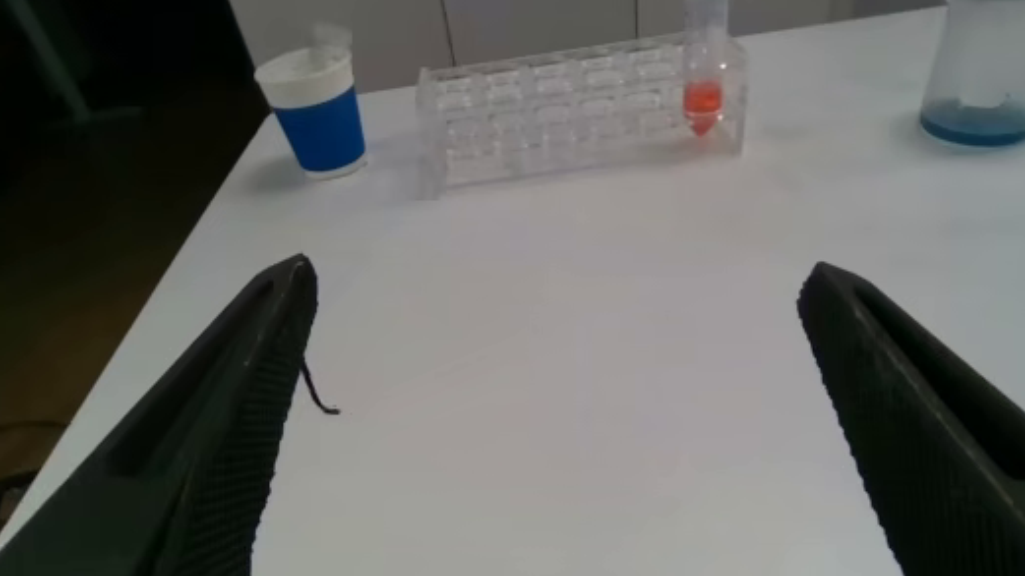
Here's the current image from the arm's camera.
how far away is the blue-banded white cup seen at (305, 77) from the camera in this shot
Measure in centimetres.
Around 48.5cm.

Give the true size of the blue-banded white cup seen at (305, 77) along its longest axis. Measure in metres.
Roughly 0.109m at its longest.

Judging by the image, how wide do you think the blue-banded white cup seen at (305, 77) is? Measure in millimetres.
63mm, roughly.

